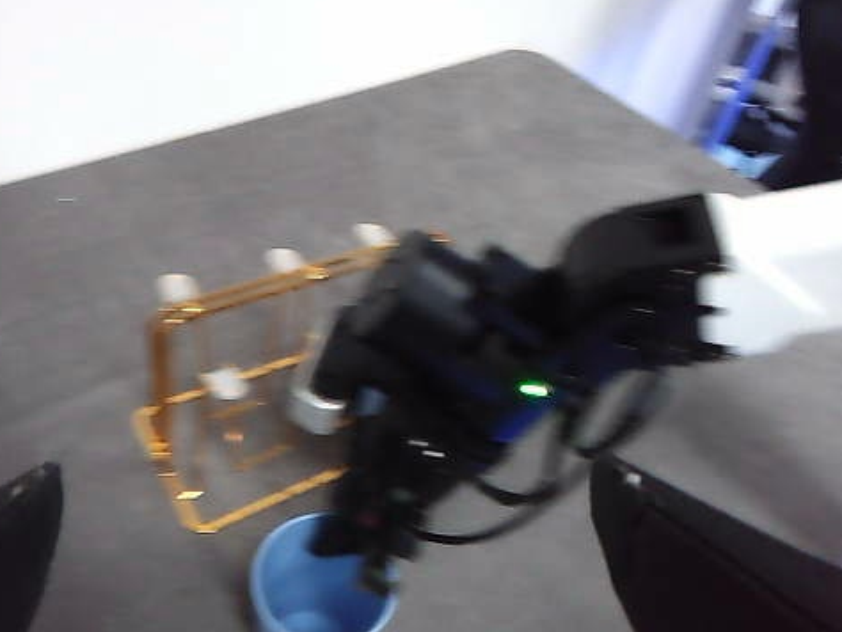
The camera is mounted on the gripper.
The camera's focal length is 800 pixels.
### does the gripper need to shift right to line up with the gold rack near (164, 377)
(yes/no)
no

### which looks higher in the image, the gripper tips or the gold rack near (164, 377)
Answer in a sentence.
The gold rack near (164, 377) is higher in the image.

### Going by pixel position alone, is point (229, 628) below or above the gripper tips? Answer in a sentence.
In the picture, point (229, 628) is below the gripper tips.

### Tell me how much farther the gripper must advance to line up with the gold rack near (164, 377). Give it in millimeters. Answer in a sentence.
Projected onto the approach axis, the distance from the fingertips to the gold rack near (164, 377) comes to 390 millimeters.

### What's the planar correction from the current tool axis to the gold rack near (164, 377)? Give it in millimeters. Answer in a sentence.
In the gripper frame, pointing the fingers straight at the gold rack near (164, 377) calls for a shift of 112 millimeters to the left and 157 millimeters down.

